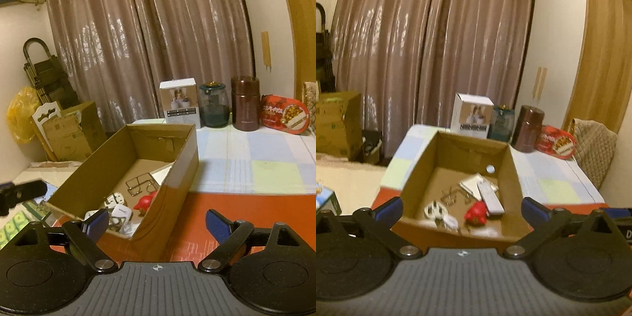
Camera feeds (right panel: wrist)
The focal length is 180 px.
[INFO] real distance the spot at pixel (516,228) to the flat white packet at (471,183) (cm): 24.0
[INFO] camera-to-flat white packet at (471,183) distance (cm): 52.9
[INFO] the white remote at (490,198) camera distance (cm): 46.5
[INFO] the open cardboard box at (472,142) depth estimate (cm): 52.3
